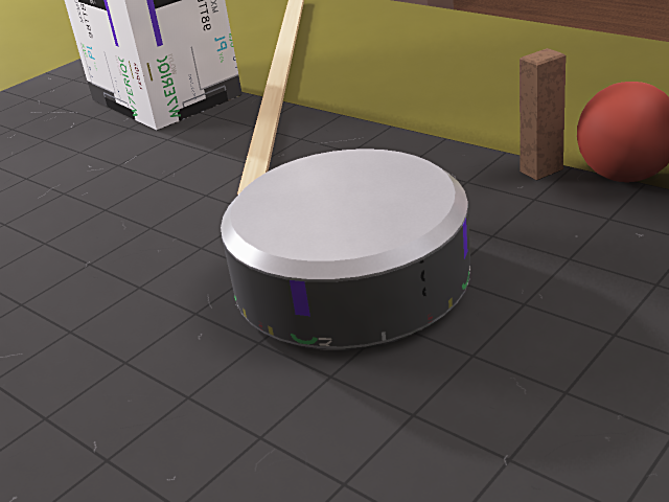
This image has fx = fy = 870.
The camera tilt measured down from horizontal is 32°.
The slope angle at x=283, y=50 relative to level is 0°.
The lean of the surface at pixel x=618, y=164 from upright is 15°.
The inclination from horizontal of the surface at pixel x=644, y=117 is 50°.
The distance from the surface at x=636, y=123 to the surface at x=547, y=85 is 3.8 cm.
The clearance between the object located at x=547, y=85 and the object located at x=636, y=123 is 0.6 cm.
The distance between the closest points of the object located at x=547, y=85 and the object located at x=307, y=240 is 5.7 cm.
